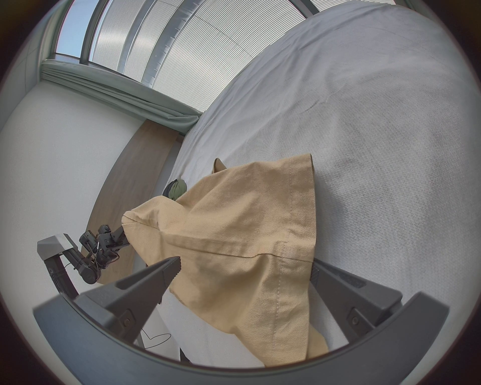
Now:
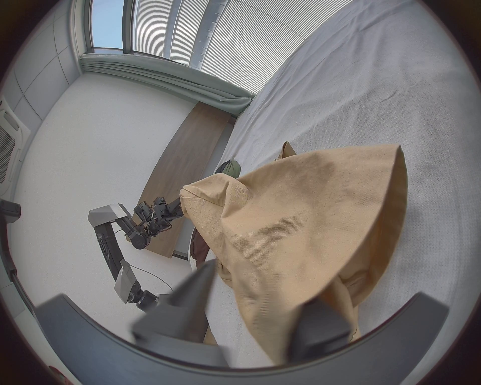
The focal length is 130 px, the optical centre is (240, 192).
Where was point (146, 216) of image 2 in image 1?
[92, 247]
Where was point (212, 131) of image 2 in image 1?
[160, 150]
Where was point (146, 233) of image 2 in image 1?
[95, 266]
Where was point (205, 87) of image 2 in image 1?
[153, 105]
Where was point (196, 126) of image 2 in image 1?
[143, 145]
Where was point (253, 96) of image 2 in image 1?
[200, 114]
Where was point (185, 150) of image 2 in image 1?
[132, 171]
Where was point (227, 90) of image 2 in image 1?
[175, 108]
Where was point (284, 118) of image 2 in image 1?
[223, 135]
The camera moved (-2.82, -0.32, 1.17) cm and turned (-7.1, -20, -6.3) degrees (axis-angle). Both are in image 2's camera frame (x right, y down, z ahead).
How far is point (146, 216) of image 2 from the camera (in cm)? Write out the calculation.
Same point in image 1: (92, 247)
Lens distortion: too large to triangulate
Depth by eye ~ 40.3 cm
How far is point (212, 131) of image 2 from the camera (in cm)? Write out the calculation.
Same point in image 1: (160, 150)
Lens distortion: too large to triangulate
Depth by eye ~ 119.6 cm
